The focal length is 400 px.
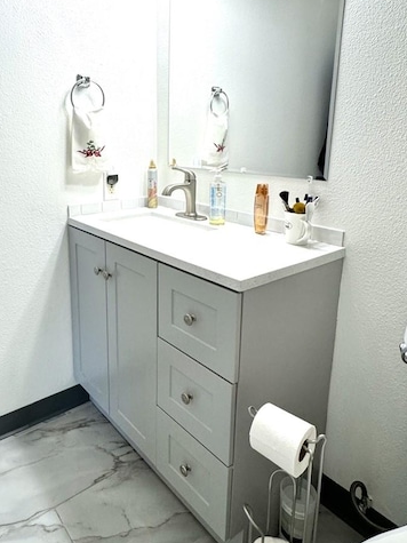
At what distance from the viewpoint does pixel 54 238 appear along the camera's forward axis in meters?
1.62

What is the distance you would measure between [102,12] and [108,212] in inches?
33.2

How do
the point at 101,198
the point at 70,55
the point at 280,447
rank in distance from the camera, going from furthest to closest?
the point at 101,198 > the point at 70,55 > the point at 280,447

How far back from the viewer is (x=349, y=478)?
1.51 metres

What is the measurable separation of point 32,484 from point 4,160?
1.19 metres

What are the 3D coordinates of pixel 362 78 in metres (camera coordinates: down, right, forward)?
(-0.57, 0.45, 1.18)

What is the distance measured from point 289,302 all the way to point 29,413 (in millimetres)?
1246

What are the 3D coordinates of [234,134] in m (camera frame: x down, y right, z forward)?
(-0.55, 0.12, 1.57)

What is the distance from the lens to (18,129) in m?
1.39

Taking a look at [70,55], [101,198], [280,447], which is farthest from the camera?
[101,198]

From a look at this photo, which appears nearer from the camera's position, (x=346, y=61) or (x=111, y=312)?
(x=346, y=61)

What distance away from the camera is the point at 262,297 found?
1103 mm

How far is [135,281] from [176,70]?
3.26 feet

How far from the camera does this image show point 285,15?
1.31 metres

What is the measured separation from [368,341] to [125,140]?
1.21 m

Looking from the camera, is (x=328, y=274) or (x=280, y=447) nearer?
(x=280, y=447)

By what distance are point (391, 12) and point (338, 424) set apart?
1.25 m

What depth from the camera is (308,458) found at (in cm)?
105

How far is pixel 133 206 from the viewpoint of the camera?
1.86m

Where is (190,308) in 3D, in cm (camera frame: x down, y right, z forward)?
(9, -5, 119)

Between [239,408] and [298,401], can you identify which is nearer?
[239,408]

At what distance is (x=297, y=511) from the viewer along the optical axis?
1.32m

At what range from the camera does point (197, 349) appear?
1198 millimetres
